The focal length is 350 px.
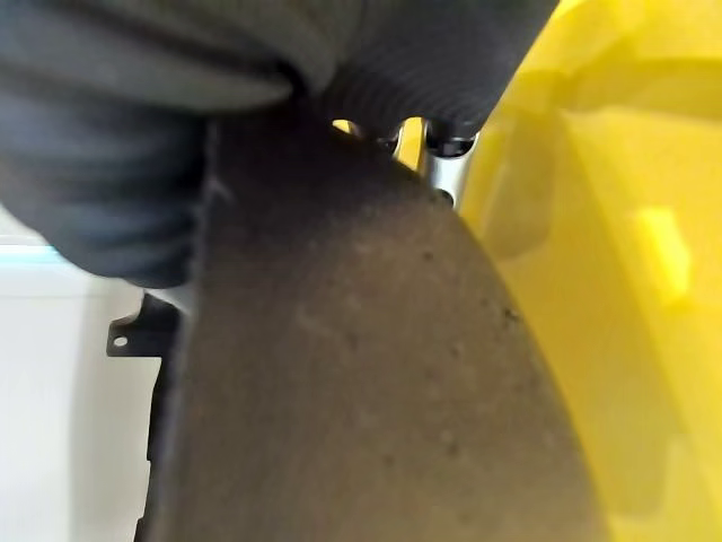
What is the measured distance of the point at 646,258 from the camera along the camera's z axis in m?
0.096

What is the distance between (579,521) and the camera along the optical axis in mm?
61

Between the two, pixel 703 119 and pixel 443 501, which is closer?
pixel 443 501

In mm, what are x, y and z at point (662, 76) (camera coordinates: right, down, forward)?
(87, -58, 96)

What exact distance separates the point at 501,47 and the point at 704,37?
72 millimetres

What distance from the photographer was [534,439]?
0.062 m

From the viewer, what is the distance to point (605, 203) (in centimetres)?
10.6

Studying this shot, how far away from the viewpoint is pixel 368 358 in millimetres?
51

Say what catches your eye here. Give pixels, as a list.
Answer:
- shelf (632,282)

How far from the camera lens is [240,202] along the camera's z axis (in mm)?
52

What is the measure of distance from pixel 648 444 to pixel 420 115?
3.97 inches

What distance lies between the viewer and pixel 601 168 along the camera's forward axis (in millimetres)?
107

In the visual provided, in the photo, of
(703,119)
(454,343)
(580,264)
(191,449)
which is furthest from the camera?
(580,264)

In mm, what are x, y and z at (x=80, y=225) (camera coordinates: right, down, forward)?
(-41, -10, 55)

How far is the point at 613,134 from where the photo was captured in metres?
0.105

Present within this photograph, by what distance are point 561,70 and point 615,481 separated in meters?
0.127

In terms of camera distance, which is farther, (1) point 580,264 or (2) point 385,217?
(1) point 580,264

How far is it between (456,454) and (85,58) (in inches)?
2.64
